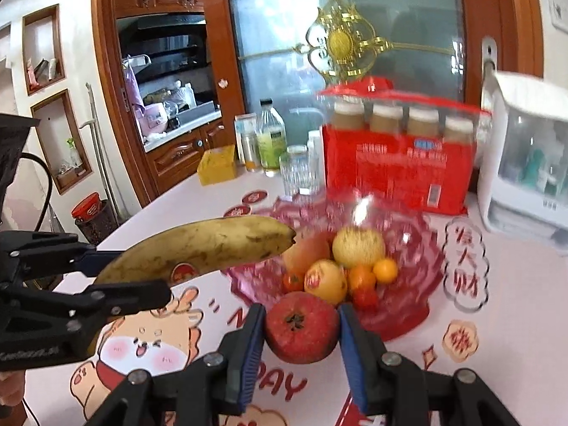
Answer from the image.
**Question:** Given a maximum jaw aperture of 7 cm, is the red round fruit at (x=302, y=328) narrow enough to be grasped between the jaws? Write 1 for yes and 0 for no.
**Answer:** 1

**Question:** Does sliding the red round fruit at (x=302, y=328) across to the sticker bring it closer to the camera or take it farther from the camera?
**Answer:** farther

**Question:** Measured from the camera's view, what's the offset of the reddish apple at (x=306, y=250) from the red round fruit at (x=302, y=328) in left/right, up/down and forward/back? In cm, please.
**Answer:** 0.7 right; 2.6 up; 22.8 forward

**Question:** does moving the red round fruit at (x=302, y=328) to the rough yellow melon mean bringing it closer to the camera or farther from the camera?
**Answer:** farther

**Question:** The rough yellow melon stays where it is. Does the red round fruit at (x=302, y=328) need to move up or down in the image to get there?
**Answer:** up

